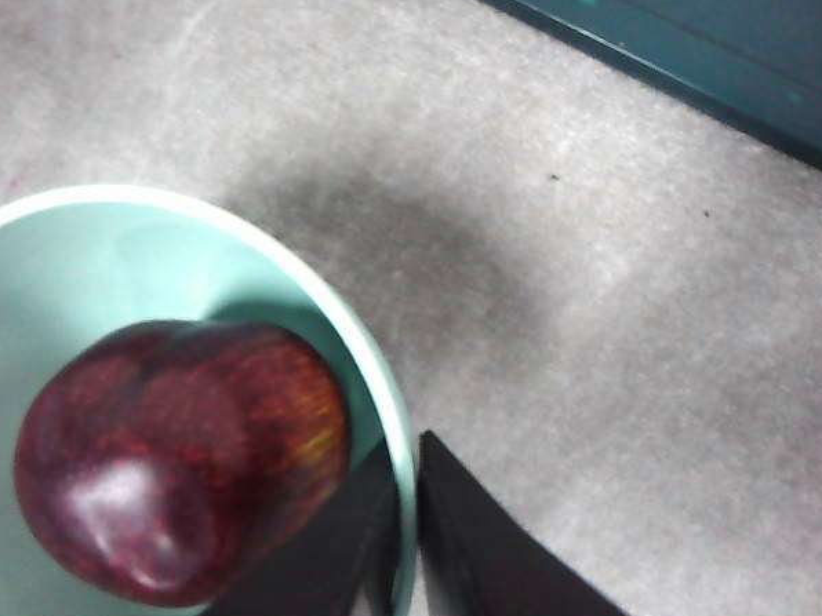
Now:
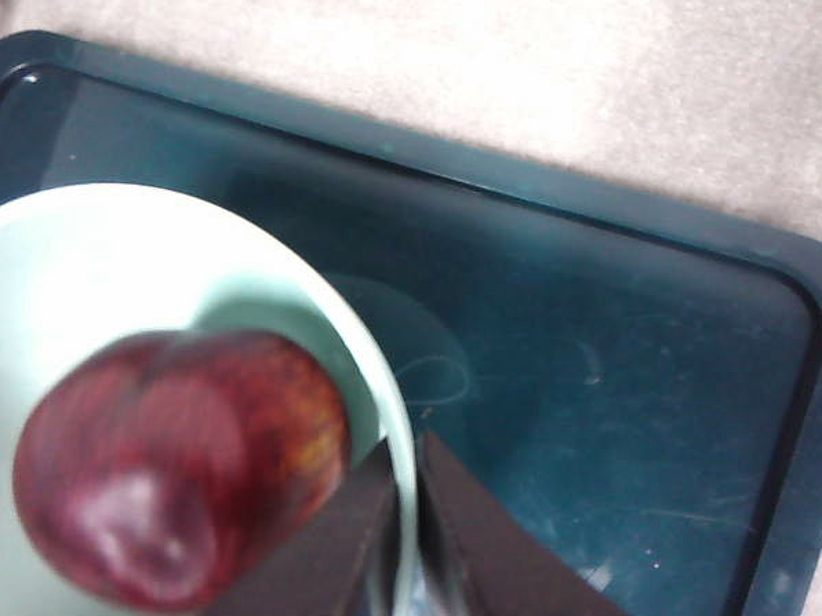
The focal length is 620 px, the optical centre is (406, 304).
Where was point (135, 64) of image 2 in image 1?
out of view
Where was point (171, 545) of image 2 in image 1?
moved
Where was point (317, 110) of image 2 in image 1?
out of view
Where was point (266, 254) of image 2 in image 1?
moved
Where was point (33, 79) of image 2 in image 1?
out of view
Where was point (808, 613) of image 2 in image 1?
out of view
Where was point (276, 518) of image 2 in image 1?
moved
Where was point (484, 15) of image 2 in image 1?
out of view
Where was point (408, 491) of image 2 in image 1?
moved
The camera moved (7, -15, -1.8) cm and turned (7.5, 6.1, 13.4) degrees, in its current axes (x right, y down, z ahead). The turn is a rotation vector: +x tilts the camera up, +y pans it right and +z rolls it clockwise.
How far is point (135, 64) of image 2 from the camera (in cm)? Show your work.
Match in image 1: out of view, so can't triangulate
Estimated depth ≈ 18.7 cm
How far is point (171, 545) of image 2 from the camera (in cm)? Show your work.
Match in image 1: it moved, so can't triangulate
Estimated depth ≈ 10.2 cm
